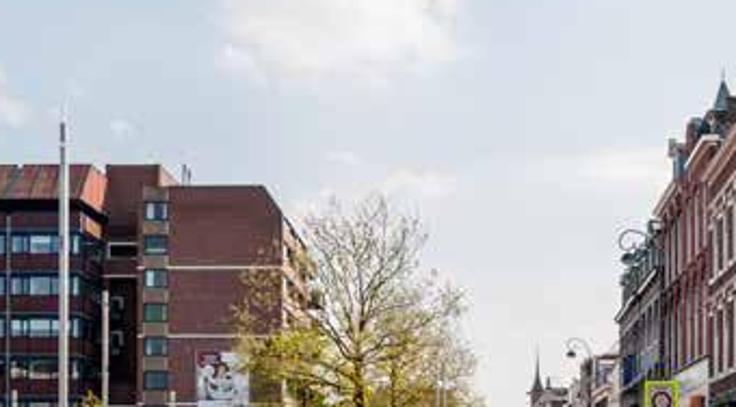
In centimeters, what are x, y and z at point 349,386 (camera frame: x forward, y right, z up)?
(5529, -66, -658)

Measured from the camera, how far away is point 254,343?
2249 inches

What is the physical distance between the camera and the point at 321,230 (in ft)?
185

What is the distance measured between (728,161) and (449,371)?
15.0 metres

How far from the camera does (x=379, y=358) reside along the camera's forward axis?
55.4 metres

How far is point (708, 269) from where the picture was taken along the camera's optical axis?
5458 cm

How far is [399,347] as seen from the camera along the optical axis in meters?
55.1

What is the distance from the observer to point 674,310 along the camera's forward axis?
66.6 meters

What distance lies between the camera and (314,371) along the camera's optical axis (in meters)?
55.3

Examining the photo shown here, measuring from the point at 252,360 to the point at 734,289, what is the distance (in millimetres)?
17806

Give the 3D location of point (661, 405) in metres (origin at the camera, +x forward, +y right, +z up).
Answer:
(45.54, 8.73, -6.02)

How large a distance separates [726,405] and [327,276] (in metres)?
15.3

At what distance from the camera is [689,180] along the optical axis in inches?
2396

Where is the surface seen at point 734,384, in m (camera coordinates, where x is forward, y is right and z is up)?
(47.93, 11.50, -5.67)

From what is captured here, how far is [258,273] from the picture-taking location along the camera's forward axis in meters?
63.4
